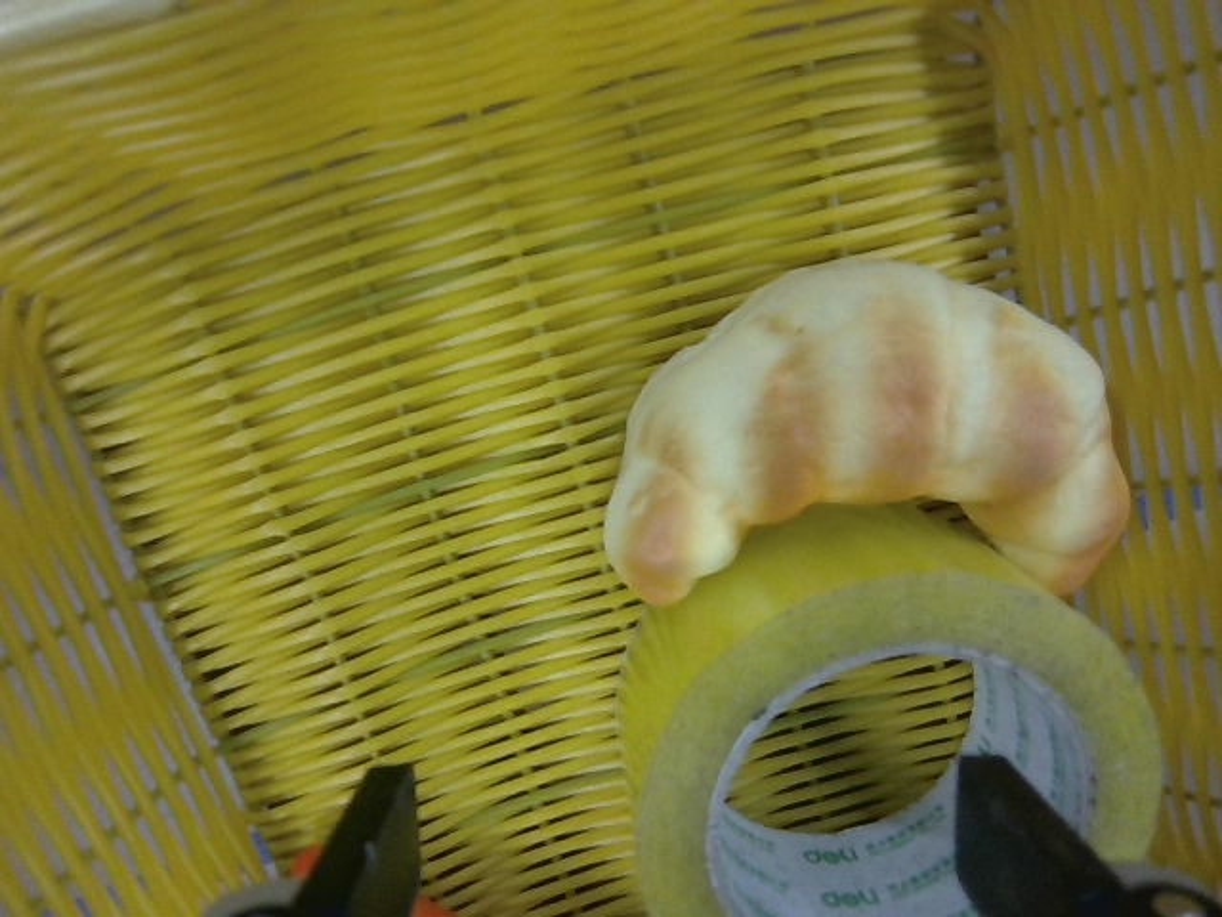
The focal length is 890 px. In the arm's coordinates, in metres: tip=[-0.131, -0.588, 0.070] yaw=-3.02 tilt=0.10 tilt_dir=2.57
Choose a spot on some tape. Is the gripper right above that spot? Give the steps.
Tape: pixel (837, 591)
Going straight down, the gripper lands at: (671, 748)
Gap right in the image: about 0.032 m
Gap up in the image: about 0.031 m
Image right, in the arm's axes = (cos(yaw), sin(yaw)) = (cos(-3.02), sin(-3.02)) = (-0.993, -0.121)
Image up, in the arm's axes = (-sin(yaw), cos(yaw)) = (0.121, -0.993)
Move = gap right * image right + gap up * image up = 0.032 * (-0.993, -0.121) + 0.031 * (0.121, -0.993) = (-0.028, -0.035) m
Target = tip + move = (-0.131, -0.588) + (-0.028, -0.035) = (-0.159, -0.623) m
Length of the move = sqrt((-0.028)^2 + (-0.035)^2) = 0.045 m
Lined up (within 0.02 m)? 0.045 >= 0.02, so no
